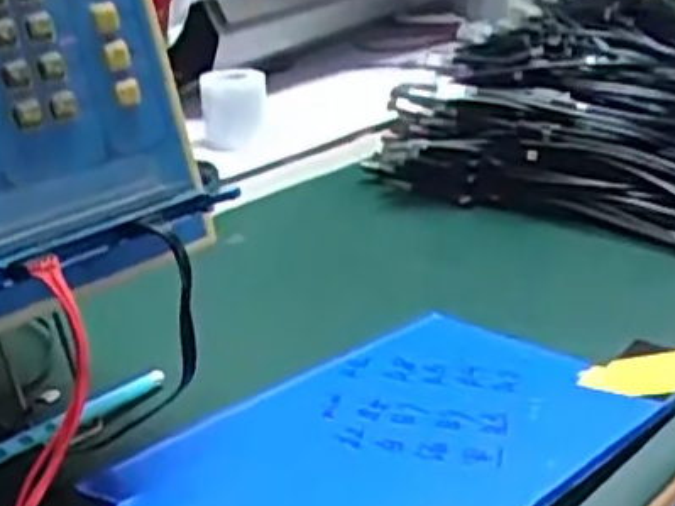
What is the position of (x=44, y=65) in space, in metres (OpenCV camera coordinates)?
(-0.108, -0.069, 0.389)

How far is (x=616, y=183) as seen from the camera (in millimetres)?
688

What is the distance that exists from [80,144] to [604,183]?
0.402m

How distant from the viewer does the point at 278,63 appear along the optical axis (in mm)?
1217

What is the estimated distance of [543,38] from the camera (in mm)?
770

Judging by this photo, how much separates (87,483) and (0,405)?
0.074 m

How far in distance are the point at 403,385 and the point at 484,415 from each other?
46mm

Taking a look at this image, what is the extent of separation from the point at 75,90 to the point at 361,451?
18.1 cm

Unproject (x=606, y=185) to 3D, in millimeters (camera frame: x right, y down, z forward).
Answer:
(181, -46, 690)

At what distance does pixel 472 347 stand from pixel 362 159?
0.328 meters

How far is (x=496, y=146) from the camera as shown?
72.8 centimetres

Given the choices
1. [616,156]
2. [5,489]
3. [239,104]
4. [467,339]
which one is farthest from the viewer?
[239,104]

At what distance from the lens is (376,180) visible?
783 mm

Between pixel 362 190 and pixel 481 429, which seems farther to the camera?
pixel 362 190

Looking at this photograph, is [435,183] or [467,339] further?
[435,183]

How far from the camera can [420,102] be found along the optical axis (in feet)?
2.469

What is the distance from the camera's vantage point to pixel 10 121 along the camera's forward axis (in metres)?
0.379

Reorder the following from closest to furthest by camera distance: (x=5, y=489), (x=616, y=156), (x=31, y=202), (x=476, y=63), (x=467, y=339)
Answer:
1. (x=31, y=202)
2. (x=5, y=489)
3. (x=467, y=339)
4. (x=616, y=156)
5. (x=476, y=63)

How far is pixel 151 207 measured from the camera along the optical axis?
1.319ft

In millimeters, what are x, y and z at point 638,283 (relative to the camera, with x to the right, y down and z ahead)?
(184, 19, 624)

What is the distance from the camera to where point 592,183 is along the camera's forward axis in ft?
2.284

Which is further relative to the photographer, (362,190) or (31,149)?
(362,190)

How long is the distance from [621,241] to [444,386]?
0.777 ft
